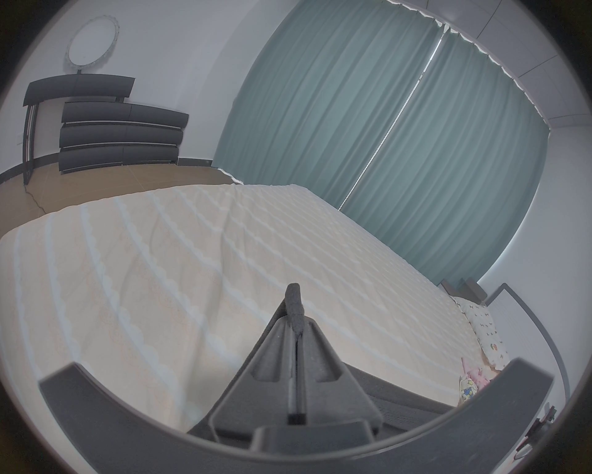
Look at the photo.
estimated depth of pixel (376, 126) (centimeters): 109.1
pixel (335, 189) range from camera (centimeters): 140.6
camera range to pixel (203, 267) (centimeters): 23.7
